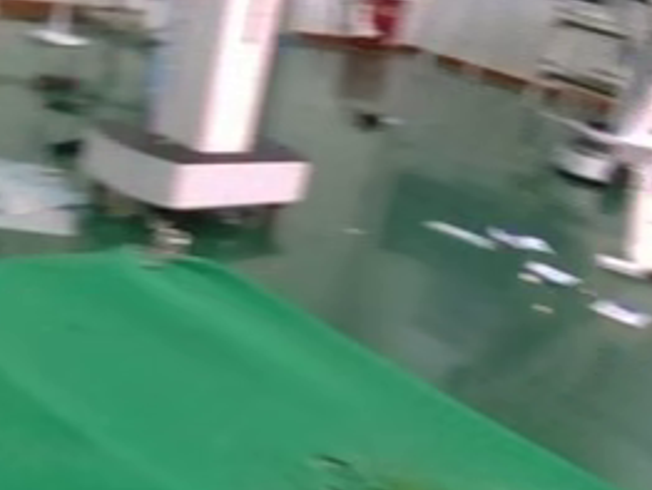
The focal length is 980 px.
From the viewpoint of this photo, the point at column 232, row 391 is 26.3 in away.
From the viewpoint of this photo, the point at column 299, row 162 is 126.5 in away.
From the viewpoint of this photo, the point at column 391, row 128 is 202.8 in away.
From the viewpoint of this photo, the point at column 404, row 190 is 160.2 in away.
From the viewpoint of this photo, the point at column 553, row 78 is 225.5 in away.
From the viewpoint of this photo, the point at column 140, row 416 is 23.7 in away.
